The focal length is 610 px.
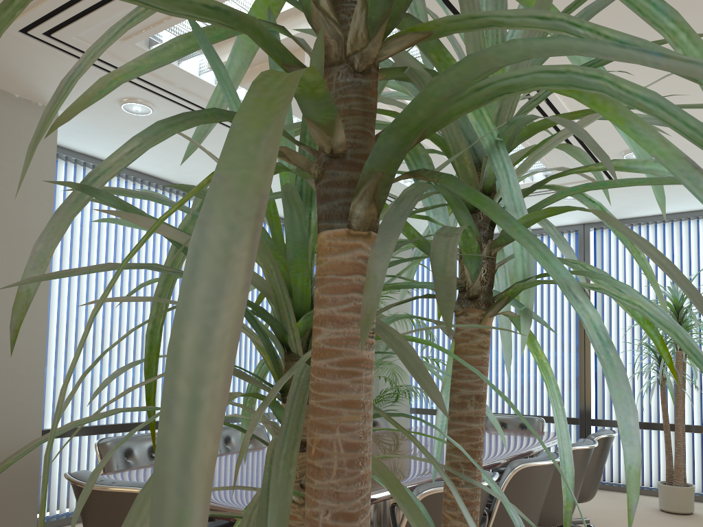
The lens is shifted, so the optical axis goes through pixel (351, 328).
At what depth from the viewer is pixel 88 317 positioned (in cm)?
514

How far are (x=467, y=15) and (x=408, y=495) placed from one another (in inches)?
13.6

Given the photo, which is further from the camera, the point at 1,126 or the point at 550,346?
the point at 550,346

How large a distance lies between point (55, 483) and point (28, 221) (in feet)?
7.14

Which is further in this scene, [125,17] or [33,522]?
[33,522]

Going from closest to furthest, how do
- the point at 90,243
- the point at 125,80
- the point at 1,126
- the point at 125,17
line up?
the point at 125,17 → the point at 125,80 → the point at 1,126 → the point at 90,243

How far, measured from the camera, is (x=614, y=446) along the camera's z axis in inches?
269

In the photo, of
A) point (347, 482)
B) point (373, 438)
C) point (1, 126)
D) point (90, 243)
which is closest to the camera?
point (347, 482)

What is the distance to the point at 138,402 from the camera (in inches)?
219

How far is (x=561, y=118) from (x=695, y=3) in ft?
10.1

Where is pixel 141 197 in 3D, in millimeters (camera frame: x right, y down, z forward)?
(-198, -123, 571)

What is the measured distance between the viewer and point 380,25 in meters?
0.41

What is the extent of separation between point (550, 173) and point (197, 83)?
3.15 m

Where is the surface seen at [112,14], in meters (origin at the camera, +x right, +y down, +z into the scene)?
(-1.18, -1.55, 2.99)

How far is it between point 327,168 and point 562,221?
279 inches

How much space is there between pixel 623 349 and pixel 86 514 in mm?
6054

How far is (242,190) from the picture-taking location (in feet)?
0.76

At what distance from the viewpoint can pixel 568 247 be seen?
2.73ft

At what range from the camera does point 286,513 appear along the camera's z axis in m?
0.38

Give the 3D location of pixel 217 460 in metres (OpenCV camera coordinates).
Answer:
(-0.78, 0.78, 3.54)

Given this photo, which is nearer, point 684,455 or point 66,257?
point 66,257

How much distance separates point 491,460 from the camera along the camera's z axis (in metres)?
3.81

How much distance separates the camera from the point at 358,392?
433 mm
